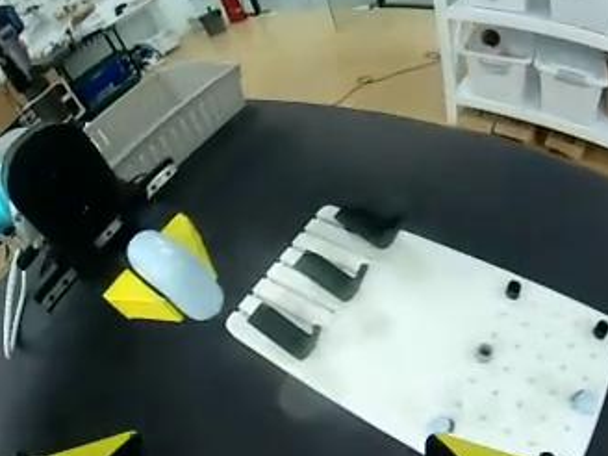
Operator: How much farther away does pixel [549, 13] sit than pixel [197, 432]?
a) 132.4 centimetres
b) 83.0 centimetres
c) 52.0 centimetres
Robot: b
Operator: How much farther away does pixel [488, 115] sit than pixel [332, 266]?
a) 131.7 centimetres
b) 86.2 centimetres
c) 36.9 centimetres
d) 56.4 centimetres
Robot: a
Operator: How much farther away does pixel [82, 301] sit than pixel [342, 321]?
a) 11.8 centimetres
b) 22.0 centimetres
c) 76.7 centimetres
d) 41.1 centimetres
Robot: a
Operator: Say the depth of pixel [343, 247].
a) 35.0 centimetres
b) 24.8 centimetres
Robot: a
